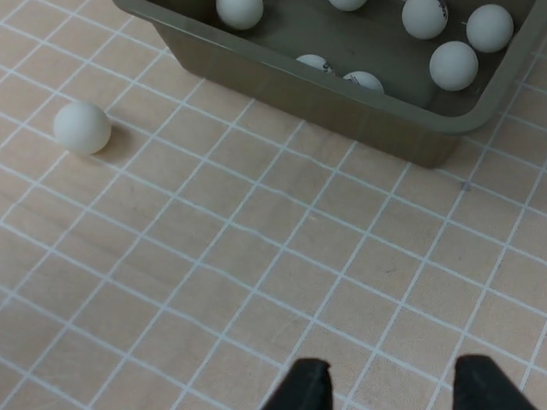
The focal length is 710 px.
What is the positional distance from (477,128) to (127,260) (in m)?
0.267

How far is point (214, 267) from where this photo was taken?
523mm

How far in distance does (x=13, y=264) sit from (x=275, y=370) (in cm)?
21.0

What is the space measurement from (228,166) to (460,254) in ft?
0.640

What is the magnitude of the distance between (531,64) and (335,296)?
0.927 ft

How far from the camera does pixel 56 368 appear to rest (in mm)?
495

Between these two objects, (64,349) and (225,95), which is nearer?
(64,349)

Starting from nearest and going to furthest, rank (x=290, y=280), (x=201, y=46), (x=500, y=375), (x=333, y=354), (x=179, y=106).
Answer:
1. (x=500, y=375)
2. (x=333, y=354)
3. (x=290, y=280)
4. (x=201, y=46)
5. (x=179, y=106)

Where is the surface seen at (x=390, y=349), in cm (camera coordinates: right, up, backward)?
(7.9, -9.8, -47.3)

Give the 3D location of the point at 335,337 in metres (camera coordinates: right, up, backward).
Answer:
(0.042, -0.091, -0.482)

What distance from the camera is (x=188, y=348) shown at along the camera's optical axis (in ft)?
1.610

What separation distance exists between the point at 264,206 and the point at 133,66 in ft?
0.629

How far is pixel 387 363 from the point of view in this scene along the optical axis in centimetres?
46.8

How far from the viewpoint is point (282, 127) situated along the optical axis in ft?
1.934

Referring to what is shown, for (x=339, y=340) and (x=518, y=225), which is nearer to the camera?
(x=339, y=340)

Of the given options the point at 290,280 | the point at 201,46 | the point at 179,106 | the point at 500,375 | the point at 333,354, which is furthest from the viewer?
the point at 179,106

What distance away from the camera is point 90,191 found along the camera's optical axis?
57.3 centimetres

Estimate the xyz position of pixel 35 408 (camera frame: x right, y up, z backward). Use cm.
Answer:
(-15.1, -13.2, -48.1)

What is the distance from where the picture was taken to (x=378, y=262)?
1.676ft

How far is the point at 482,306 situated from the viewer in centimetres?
48.3

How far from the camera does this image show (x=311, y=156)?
1.870 feet

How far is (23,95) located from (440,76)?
1.144ft

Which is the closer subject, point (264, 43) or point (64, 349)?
point (64, 349)
